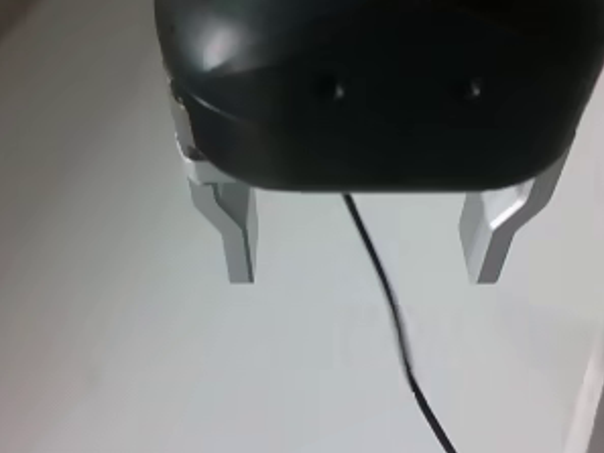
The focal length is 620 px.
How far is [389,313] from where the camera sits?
1.262 feet

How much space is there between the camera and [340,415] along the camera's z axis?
359mm

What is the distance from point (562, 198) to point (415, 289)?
111 millimetres

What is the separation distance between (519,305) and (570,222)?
0.217ft

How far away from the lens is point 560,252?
14.53 inches

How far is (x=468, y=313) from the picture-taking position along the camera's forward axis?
36.4 cm

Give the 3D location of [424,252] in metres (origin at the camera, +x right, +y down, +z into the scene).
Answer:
(0.079, 0.017, 0.397)

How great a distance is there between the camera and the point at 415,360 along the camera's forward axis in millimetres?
357

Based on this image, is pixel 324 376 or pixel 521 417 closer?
pixel 521 417

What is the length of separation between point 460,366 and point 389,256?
8.9 centimetres

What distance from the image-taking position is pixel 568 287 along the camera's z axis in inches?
13.97

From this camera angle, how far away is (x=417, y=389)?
0.351 meters

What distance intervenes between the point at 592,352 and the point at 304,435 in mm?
170

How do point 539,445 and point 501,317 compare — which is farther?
point 501,317

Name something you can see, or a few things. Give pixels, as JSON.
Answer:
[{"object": "thin black cord", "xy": [397, 324]}]

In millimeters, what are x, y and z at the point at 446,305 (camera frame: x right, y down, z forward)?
(87, 48, 371)

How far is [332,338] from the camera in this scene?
39.2 cm

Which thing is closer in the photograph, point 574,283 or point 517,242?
point 574,283
